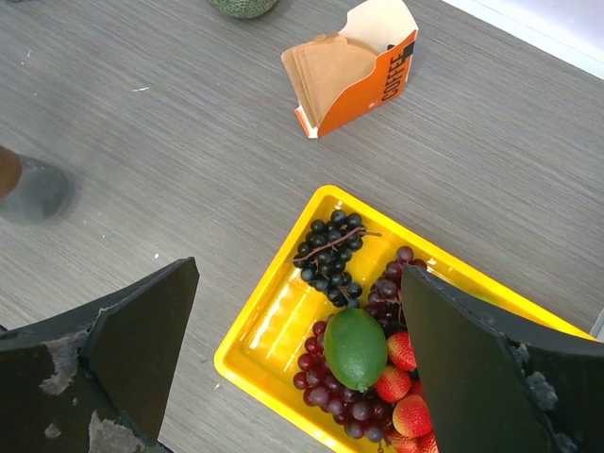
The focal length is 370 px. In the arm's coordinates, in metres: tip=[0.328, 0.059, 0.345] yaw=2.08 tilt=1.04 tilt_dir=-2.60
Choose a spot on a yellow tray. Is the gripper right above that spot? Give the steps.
Yellow tray: at (260, 348)
Going straight down, the gripper lands at: (314, 282)
Offset right in the picture: about -0.067 m
Offset up in the picture: about -0.082 m
Picture right, in the arm's axes = (cos(yaw), sin(yaw)) = (cos(2.08), sin(2.08)) = (-0.487, 0.873)
Picture up, in the arm's axes = (-sin(yaw), cos(yaw)) = (-0.873, -0.487)
Move = offset right * picture right + offset up * picture up = -0.067 * (-0.487, 0.873) + (-0.082) * (-0.873, -0.487) = (0.104, -0.019) m
Target = tip + move = (0.328, 0.059) + (0.104, -0.019) = (0.432, 0.040) m
Distance to move = sqrt(0.104^2 + (-0.019)^2) = 0.106 m
Lined up (within 0.02 m)? 0.106 >= 0.02, so no
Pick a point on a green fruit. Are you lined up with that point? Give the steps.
Green fruit: at (355, 346)
Going straight down, the gripper lands at: (314, 282)
Offset right in the picture: about 0.042 m
Offset up in the picture: about -0.061 m
Picture right, in the arm's axes = (cos(yaw), sin(yaw)) = (cos(2.08), sin(2.08)) = (-0.487, 0.873)
Picture up, in the arm's axes = (-sin(yaw), cos(yaw)) = (-0.873, -0.487)
Move = offset right * picture right + offset up * picture up = 0.042 * (-0.487, 0.873) + (-0.061) * (-0.873, -0.487) = (0.033, 0.066) m
Target = tip + move = (0.328, 0.059) + (0.033, 0.066) = (0.361, 0.125) m
Distance to move = sqrt(0.033^2 + 0.066^2) = 0.074 m
Lined up (within 0.02 m)? 0.074 >= 0.02, so no
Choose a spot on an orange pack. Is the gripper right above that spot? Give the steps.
Orange pack: at (349, 71)
Going straight down, the gripper lands at: (314, 282)
Offset right in the picture: about 0.042 m
Offset up in the picture: about 0.252 m
Picture right, in the arm's axes = (cos(yaw), sin(yaw)) = (cos(2.08), sin(2.08)) = (-0.487, 0.873)
Picture up, in the arm's axes = (-sin(yaw), cos(yaw)) = (-0.873, -0.487)
Move = offset right * picture right + offset up * picture up = 0.042 * (-0.487, 0.873) + 0.252 * (-0.873, -0.487) = (-0.240, -0.086) m
Target = tip + move = (0.328, 0.059) + (-0.240, -0.086) = (0.088, -0.027) m
Distance to move = sqrt((-0.240)^2 + (-0.086)^2) = 0.255 m
Lined up (within 0.02 m)? 0.255 >= 0.02, so no
